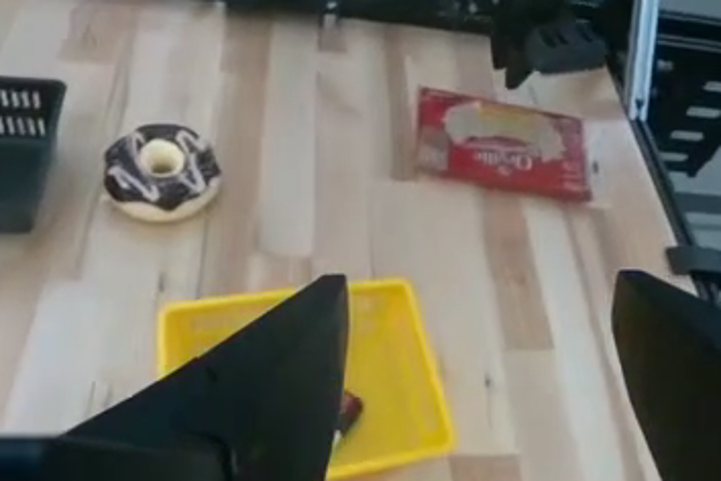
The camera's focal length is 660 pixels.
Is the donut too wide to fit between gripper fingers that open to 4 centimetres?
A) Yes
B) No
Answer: A) Yes
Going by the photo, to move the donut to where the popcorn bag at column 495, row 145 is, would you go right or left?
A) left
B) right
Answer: B) right
